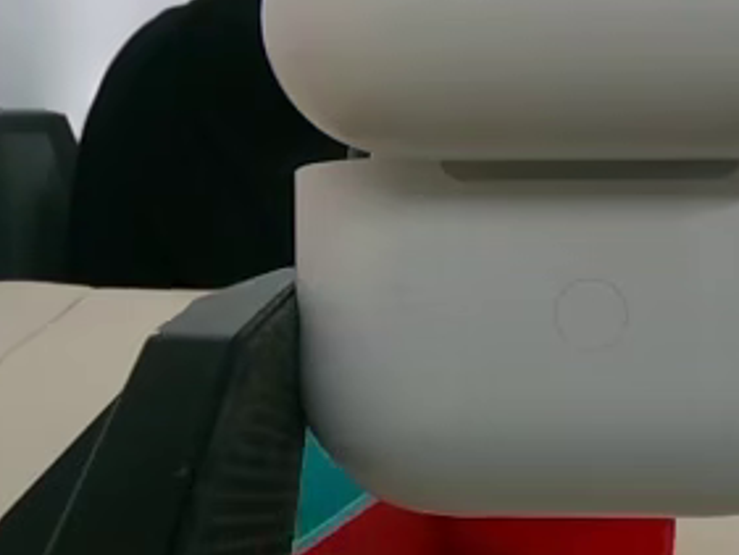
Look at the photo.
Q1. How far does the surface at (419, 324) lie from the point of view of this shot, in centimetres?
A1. The camera is 8.7 cm from the surface at (419, 324).

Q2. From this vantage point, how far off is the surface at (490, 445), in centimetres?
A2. I'd say 8.7 cm.

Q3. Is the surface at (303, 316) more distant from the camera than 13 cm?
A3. no

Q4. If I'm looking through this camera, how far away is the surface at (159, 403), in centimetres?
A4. That's 7.6 cm.

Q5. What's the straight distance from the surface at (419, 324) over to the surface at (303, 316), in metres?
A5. They're about 0.012 m apart.

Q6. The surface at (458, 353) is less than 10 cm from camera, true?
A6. yes

